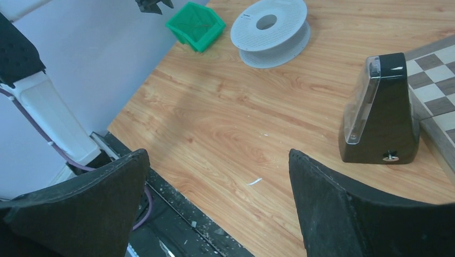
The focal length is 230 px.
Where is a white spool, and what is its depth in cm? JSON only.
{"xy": [270, 31], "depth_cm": 55.7}
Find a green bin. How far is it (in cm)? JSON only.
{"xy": [196, 26], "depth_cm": 82.5}
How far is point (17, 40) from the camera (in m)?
0.352
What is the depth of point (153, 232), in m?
0.501
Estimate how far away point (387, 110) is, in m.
0.281
